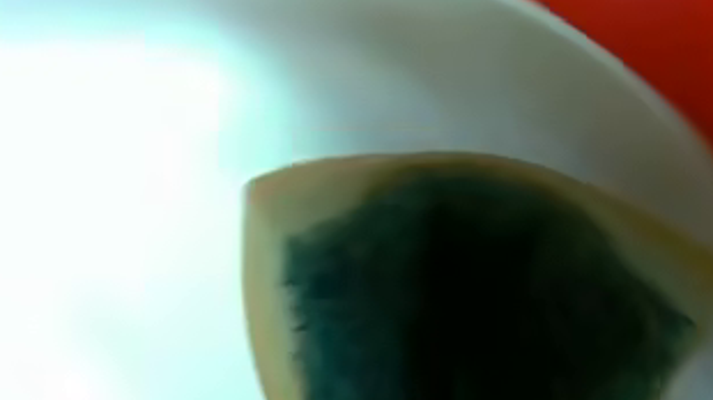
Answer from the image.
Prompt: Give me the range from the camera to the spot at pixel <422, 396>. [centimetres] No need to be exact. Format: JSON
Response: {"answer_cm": 7}

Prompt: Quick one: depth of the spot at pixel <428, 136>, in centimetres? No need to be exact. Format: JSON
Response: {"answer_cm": 11}

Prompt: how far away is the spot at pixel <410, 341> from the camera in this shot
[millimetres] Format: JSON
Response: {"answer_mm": 74}

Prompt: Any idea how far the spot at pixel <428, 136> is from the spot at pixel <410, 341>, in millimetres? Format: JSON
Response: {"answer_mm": 43}

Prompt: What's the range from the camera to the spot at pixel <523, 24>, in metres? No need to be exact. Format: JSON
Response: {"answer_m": 0.11}

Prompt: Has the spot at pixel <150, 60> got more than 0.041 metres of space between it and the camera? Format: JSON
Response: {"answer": true}

